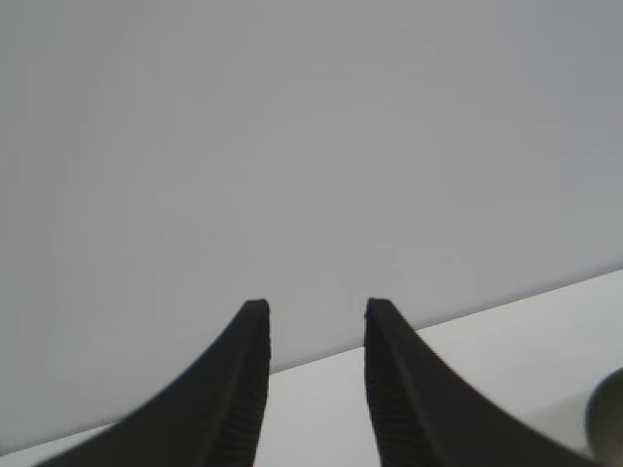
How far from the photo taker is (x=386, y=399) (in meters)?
0.096

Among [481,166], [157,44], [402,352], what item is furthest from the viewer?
[481,166]

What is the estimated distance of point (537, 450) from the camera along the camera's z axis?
0.213ft

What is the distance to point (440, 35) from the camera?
459mm

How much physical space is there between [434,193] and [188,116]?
263mm

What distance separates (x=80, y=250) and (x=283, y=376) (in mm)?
264

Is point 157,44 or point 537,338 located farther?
point 537,338

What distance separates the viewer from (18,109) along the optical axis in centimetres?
39.4

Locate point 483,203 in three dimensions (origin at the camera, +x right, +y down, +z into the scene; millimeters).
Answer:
(183, -18, 558)

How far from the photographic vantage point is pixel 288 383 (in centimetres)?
56.8

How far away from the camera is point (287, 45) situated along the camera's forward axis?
1.399 ft

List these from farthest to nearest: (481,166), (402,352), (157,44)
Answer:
(481,166), (157,44), (402,352)

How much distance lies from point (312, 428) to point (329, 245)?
183 mm

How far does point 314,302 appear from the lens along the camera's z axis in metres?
0.553

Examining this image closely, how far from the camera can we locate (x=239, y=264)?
50.8cm

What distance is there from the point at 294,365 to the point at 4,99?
39.1 cm

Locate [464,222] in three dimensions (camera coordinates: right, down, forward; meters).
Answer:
(0.164, 0.002, 0.561)

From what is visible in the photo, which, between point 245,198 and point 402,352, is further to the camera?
point 245,198

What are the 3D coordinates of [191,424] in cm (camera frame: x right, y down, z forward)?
(-1.8, 2.8, 7.0)

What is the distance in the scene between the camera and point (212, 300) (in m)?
0.517

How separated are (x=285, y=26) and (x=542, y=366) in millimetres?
430

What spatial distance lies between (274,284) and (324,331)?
0.302 feet
